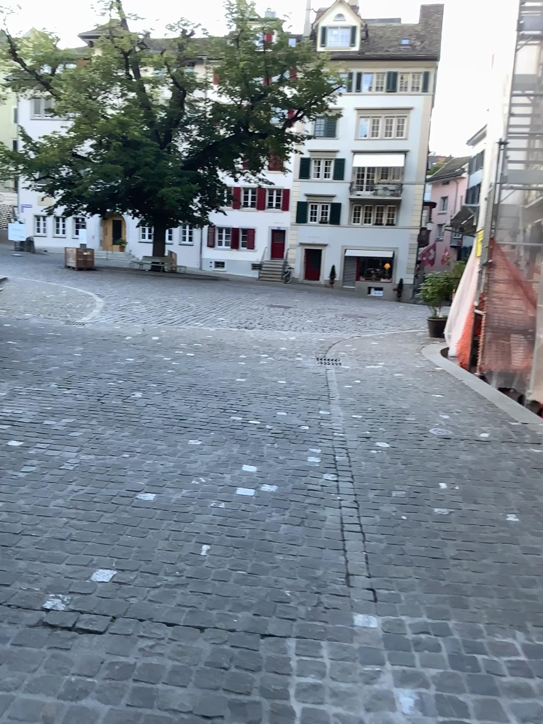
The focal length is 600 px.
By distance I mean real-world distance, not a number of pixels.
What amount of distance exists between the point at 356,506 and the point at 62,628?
1.79 meters

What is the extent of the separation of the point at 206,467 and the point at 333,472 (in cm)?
84

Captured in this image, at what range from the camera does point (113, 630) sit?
2113 mm

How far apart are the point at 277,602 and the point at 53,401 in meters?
3.22

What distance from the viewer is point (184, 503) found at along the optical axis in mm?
3266

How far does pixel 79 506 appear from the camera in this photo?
10.2 ft

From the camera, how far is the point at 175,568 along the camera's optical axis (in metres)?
2.57

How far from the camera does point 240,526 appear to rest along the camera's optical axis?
10.0ft

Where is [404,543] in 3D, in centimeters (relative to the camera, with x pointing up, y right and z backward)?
(-94, 67, -299)

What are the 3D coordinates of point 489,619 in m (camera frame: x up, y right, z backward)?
(-1.04, 0.86, -2.35)

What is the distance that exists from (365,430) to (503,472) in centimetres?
120

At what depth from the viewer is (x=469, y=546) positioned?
2.97m

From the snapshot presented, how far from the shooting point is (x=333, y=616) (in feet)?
7.64

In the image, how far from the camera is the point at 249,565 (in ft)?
8.72

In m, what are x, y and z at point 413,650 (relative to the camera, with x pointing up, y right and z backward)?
(-1.06, 0.51, -2.15)

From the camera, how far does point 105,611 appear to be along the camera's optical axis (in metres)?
2.22

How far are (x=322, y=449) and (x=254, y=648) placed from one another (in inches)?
92.7
